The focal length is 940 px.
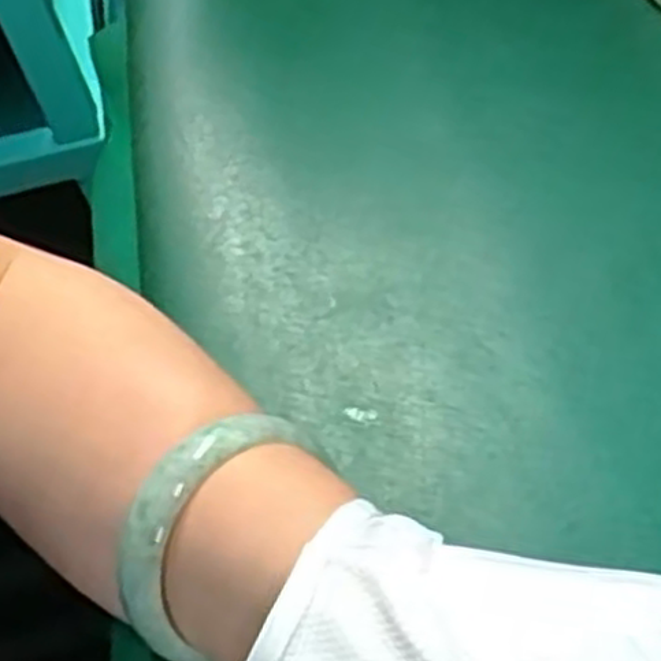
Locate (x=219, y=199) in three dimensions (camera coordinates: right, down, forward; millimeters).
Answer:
(-46, -54, 399)

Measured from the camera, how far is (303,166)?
1.379 ft

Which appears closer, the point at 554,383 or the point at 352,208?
the point at 554,383

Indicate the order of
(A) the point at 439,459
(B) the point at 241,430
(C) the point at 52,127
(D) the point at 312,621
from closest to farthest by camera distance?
(D) the point at 312,621
(B) the point at 241,430
(A) the point at 439,459
(C) the point at 52,127

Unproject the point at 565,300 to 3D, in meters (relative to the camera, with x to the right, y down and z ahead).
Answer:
(0.090, -0.011, 0.354)

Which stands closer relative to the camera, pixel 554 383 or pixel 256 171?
pixel 554 383

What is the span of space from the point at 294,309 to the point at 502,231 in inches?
3.60

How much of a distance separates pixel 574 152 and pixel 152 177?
0.181 metres

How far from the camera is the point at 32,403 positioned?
280 millimetres

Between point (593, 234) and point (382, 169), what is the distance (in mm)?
99

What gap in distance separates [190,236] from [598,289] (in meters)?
0.164

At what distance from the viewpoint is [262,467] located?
9.48 inches

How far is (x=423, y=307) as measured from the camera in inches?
14.19

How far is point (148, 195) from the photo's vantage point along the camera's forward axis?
1.335 ft

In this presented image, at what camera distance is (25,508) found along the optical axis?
292mm

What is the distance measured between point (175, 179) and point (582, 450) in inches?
8.08

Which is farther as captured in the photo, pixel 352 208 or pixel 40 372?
pixel 352 208

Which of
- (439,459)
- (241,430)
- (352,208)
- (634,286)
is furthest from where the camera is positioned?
(352,208)

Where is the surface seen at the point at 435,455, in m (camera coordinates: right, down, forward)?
(0.036, 0.042, 0.316)

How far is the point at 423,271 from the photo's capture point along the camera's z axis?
37.3 centimetres

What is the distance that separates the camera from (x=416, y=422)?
12.83 inches

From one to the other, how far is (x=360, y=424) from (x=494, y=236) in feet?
0.345

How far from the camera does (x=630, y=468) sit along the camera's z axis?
0.301m
